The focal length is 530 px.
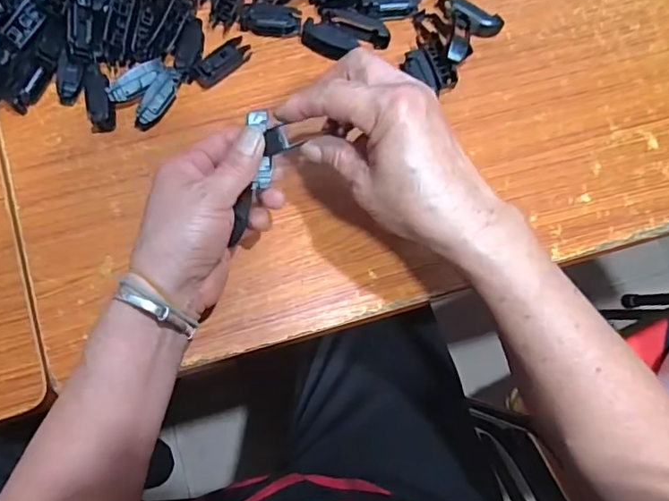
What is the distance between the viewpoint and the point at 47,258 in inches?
14.60

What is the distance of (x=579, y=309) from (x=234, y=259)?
0.23m

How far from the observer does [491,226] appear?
30.5cm

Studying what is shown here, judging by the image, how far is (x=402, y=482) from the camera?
1.414ft

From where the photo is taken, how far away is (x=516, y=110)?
455 mm

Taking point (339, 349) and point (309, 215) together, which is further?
point (339, 349)

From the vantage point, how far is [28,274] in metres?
0.36

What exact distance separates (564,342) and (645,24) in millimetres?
327

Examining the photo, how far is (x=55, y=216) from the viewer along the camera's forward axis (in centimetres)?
38.1

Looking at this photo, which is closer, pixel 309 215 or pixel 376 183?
pixel 376 183

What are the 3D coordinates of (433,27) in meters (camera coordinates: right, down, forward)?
(0.077, -0.178, 0.463)

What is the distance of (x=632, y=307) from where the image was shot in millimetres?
908

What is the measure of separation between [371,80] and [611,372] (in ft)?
0.71

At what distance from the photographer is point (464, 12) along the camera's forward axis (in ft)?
1.52

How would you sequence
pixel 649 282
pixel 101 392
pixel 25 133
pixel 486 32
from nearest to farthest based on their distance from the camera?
pixel 101 392 → pixel 25 133 → pixel 486 32 → pixel 649 282

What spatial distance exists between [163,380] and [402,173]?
187 mm

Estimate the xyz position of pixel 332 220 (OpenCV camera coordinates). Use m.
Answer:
(-0.003, -0.021, 0.408)

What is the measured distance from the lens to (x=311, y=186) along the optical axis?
0.42 m

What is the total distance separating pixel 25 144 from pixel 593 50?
46.0cm

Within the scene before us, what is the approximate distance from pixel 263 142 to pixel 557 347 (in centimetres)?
21.5

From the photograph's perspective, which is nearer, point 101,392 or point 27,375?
point 101,392

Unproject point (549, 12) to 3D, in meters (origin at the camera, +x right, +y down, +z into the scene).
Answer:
(0.176, -0.195, 0.488)

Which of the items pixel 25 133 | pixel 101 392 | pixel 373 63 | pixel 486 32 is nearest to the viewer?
pixel 101 392
